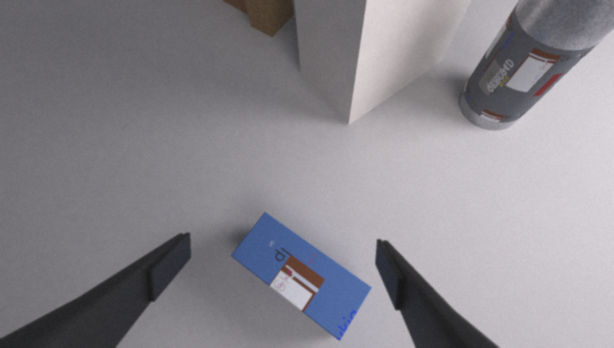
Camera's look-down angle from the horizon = 67 deg
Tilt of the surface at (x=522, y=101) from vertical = 0 deg
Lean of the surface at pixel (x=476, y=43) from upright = 90 deg
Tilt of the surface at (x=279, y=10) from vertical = 0 deg
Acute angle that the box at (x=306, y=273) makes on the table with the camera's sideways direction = 35 deg
